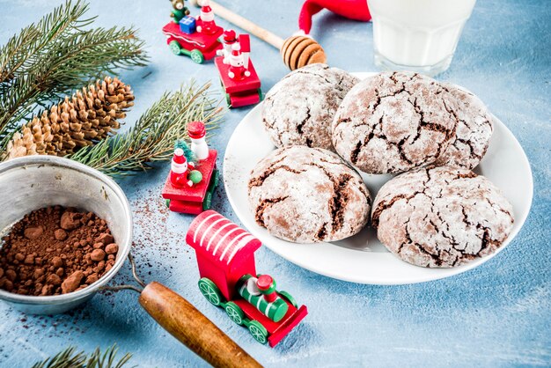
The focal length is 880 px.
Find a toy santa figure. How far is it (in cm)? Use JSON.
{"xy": [183, 170], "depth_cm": 49.9}
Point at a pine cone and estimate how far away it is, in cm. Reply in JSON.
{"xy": [75, 121], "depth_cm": 50.7}
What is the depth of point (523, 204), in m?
0.467
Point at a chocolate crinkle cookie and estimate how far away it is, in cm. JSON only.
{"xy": [442, 216], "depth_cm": 44.6}
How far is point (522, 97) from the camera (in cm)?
57.9
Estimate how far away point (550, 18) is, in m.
0.641
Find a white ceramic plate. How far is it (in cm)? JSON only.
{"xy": [366, 245], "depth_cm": 47.1}
